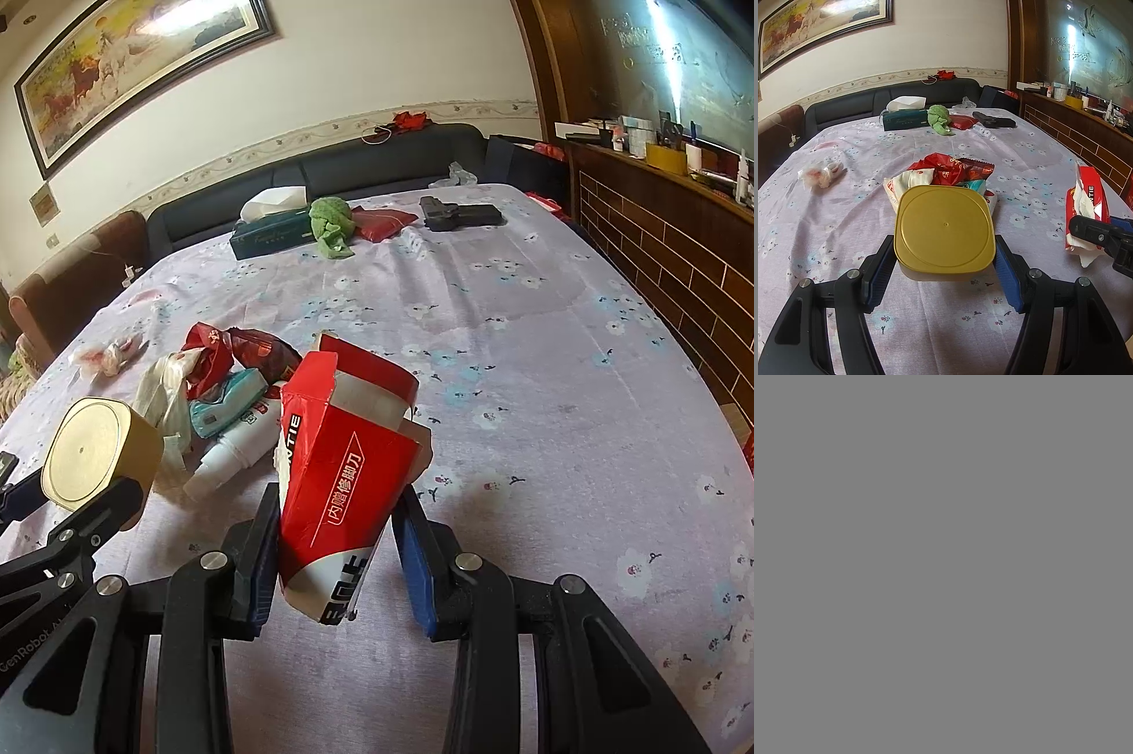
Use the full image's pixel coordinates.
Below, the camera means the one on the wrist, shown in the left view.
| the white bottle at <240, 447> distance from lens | 20.2 centimeters |
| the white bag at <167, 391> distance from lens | 23.0 centimeters |
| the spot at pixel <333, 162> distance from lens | 137.7 centimeters |
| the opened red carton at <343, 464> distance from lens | 9.3 centimeters |
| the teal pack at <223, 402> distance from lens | 20.5 centimeters |
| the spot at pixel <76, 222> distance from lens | 166.8 centimeters |
